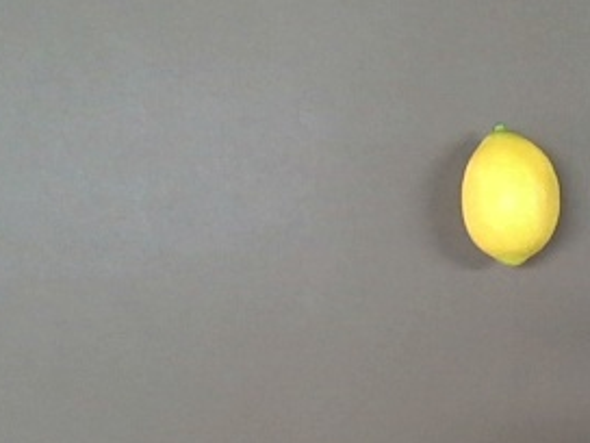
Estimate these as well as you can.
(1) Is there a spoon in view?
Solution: No, there is no spoon.
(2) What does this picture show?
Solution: A single yellow lemon with a small green stem rests on the right side of a plain grey surface.
(3) I'd like to know the width of the yellow lemon located at 510,196. (Unit: inches)
Solution: 2.8 in.
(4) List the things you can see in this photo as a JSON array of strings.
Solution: ["yellow lemon", "plain grey surface"]
